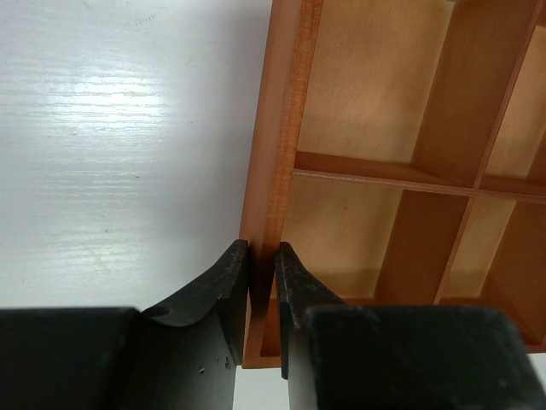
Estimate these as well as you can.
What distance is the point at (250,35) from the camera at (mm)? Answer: 142 mm
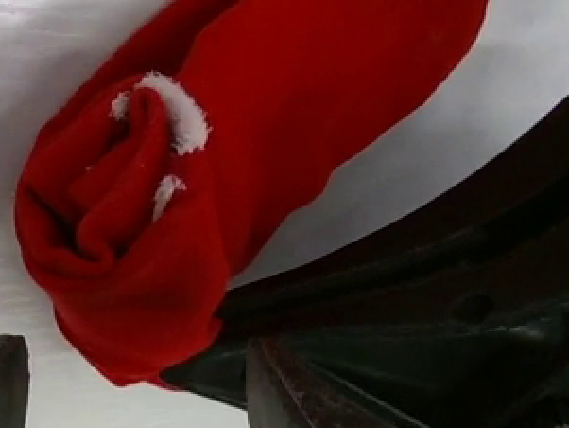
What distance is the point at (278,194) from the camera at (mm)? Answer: 206 mm
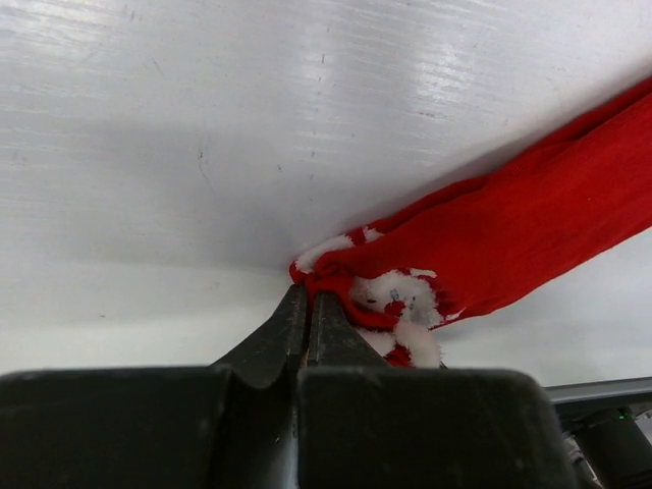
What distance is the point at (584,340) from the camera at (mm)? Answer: 275 mm
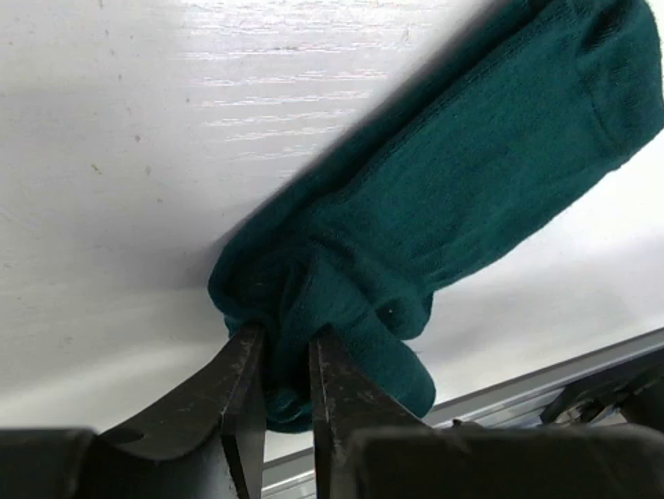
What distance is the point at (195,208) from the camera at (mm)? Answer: 127 mm
